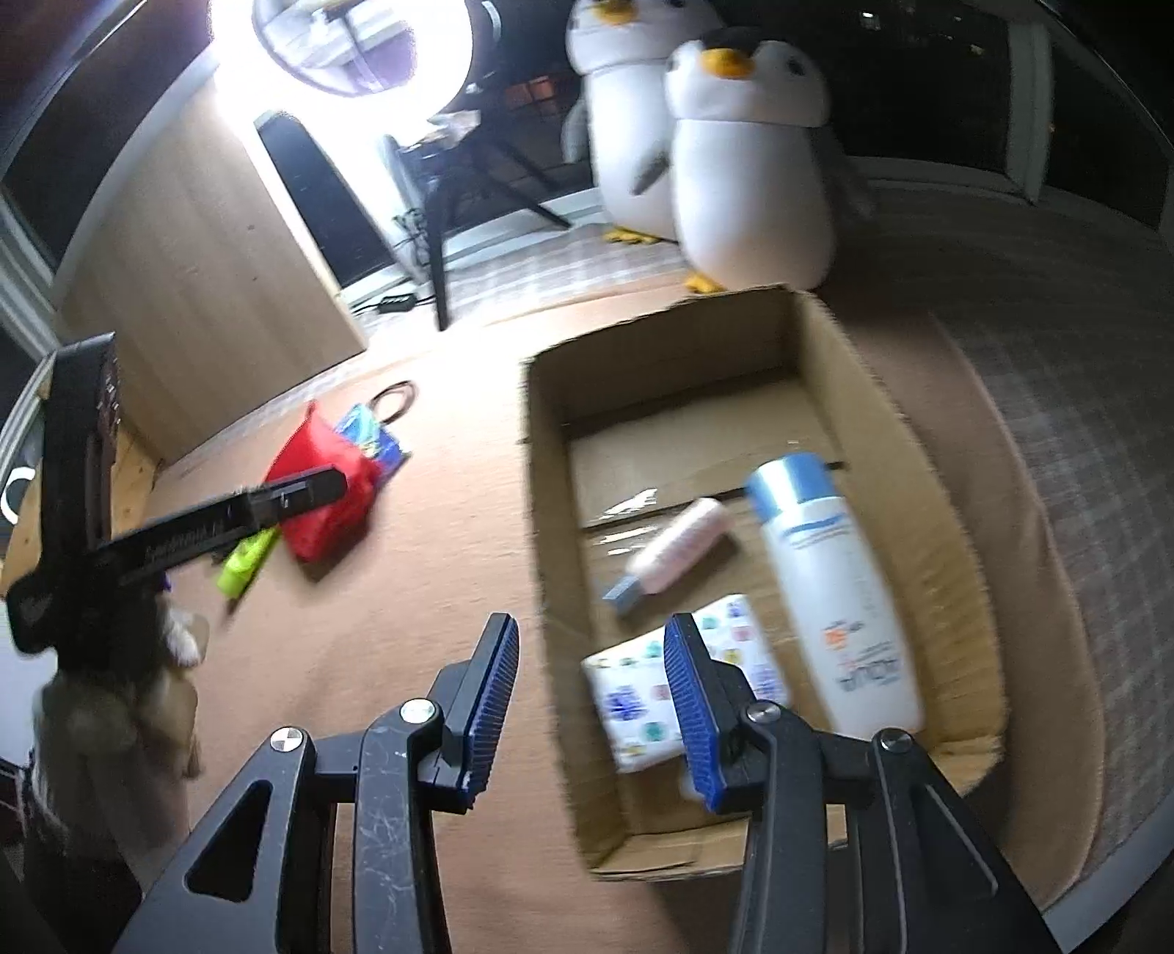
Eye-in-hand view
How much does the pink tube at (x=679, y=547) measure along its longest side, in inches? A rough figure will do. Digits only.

3

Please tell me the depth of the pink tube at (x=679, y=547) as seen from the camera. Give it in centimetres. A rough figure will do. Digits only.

21

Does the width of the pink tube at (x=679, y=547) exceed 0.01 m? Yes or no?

yes

